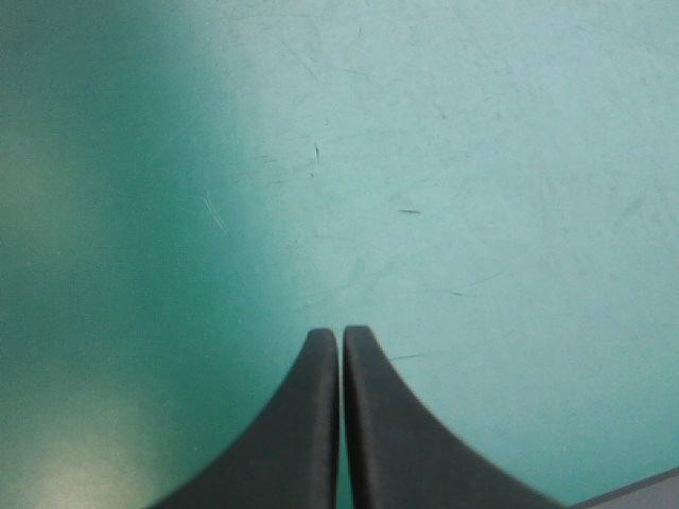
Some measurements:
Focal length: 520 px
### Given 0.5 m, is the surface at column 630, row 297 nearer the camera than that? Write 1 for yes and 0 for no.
1

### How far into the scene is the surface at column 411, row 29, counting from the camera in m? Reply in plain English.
The z-distance from the camera to the surface at column 411, row 29 is 0.26 m.

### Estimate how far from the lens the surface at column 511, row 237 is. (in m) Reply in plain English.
The depth at the surface at column 511, row 237 is 0.23 m.

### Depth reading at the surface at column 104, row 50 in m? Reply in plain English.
By my estimate, the surface at column 104, row 50 is 0.26 m from the camera.

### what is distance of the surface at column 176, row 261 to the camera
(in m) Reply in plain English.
The camera's distance to the surface at column 176, row 261 comes out to 0.22 m.

